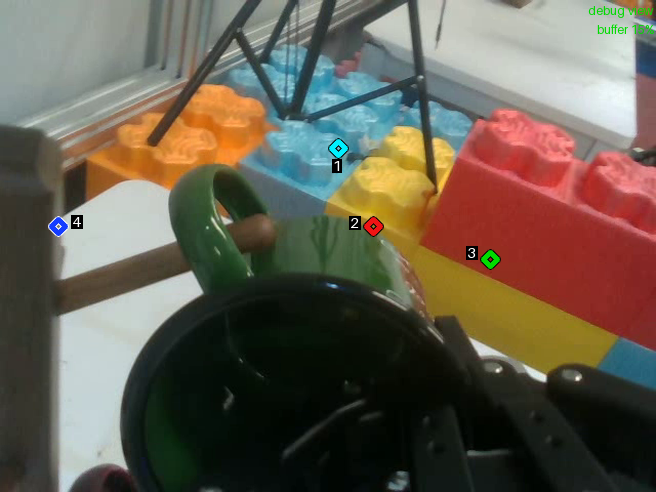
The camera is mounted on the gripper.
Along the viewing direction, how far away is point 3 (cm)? 88.1
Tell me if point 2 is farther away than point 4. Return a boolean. true
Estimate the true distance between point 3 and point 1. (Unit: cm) 30.6
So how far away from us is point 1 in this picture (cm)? 100.9
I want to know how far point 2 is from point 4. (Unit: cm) 77.4
